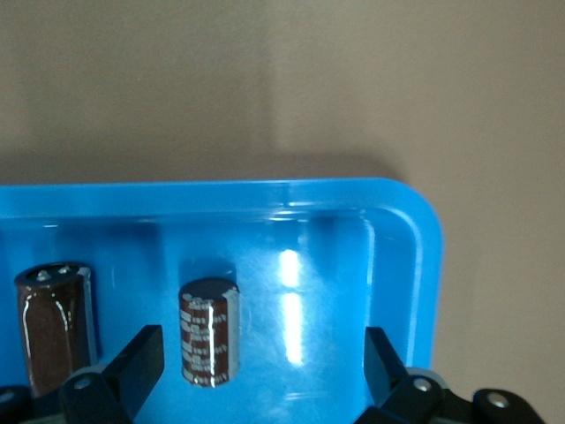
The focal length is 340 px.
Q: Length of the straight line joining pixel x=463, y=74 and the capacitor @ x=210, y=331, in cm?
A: Straight line: 18.0 cm.
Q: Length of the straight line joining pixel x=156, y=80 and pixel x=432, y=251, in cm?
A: Straight line: 15.3 cm.
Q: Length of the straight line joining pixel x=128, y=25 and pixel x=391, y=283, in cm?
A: Straight line: 17.8 cm.
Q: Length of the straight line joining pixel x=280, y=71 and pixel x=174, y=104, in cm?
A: Straight line: 5.3 cm.
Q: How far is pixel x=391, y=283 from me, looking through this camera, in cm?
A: I'd estimate 18.1 cm.
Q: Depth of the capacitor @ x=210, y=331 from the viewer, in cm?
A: 16.2 cm.
